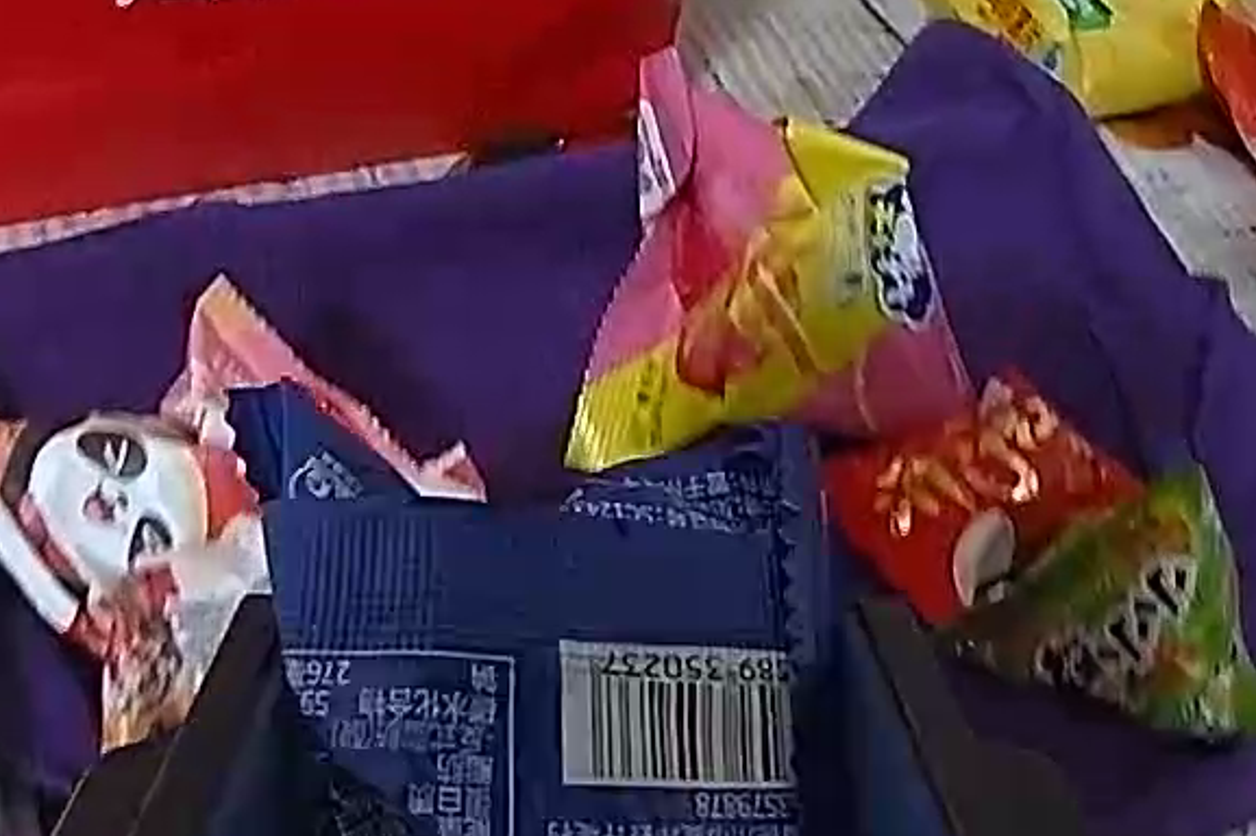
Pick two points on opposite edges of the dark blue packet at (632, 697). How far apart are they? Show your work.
Real span ≈ 4.4 cm
Opposite edges: (287, 676), (822, 710)
Apparent span = sqrt((822 - 287)^2 + (710 - 676)^2) = 536 px
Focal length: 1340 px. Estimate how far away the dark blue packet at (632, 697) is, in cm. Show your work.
Distance from the camera = focal length * real span / apparent span = 1340 * 4.4 / 536 = 11.0 cm
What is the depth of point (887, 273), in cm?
31.3
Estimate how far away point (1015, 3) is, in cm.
41.9
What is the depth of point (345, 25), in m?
0.334
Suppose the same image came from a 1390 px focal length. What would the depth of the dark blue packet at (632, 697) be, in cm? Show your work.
Distance from the camera = focal length * real span / apparent span = 1390 * 4.4 / 536 = 11.4 cm
